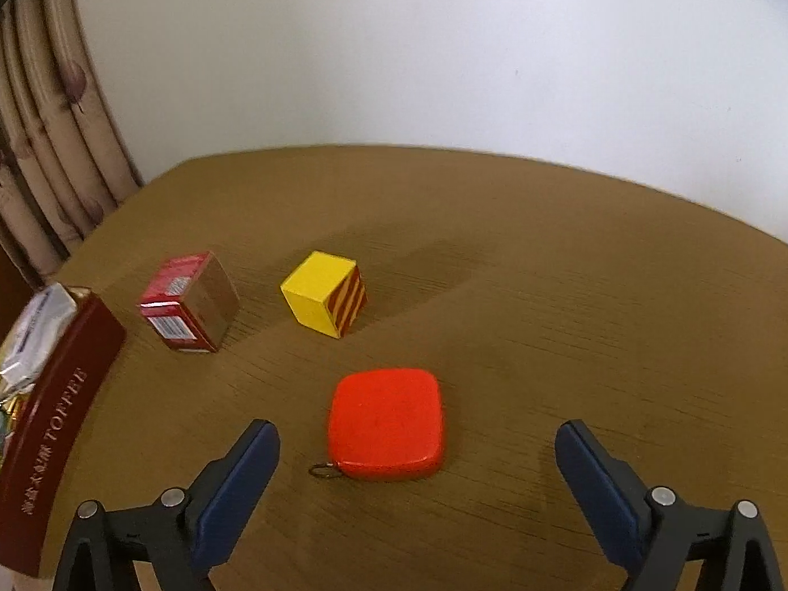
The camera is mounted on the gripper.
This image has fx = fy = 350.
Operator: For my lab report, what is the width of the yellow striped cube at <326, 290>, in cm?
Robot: 4.0 centimetres.
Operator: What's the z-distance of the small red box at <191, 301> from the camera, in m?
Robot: 0.166 metres.
